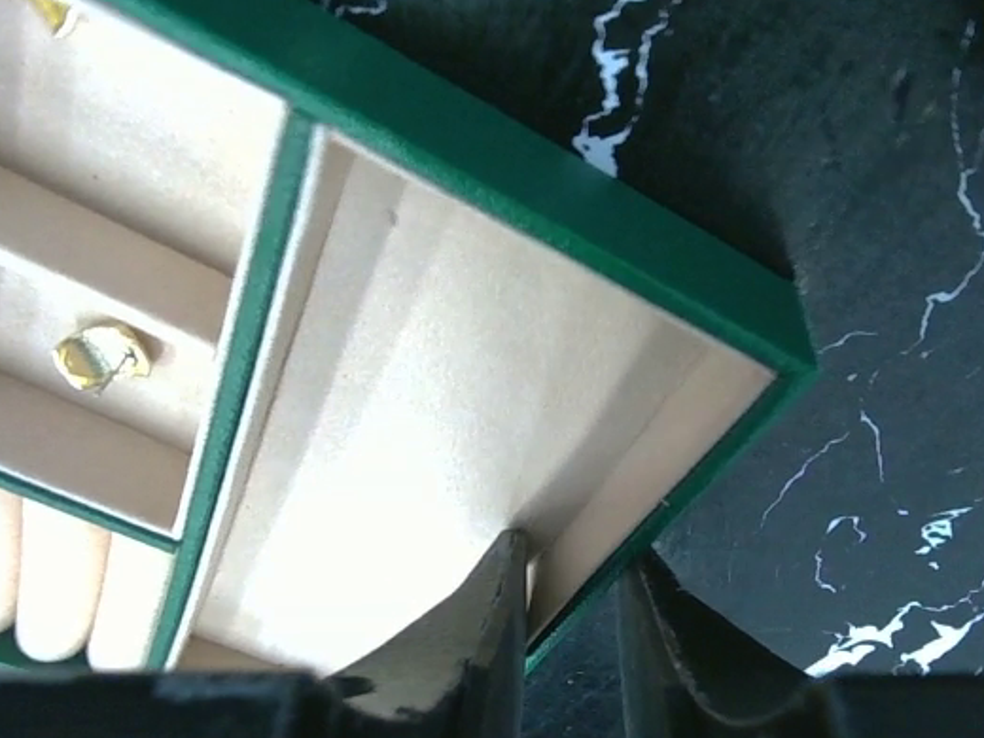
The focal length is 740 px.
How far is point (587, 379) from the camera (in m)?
0.121
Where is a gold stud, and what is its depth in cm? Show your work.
Pixel: (101, 352)
Edges: (59, 370), (142, 343)
Size in the image = √((142 - 59)² + (370 - 343)²) = 87 px
True size ≈ 1.4 cm
Distance from the camera = focal length × true size / size in the image = 740 × 1.4 / 87 = 11.9 cm
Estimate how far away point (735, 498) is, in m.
0.142
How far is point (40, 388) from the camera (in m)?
0.133
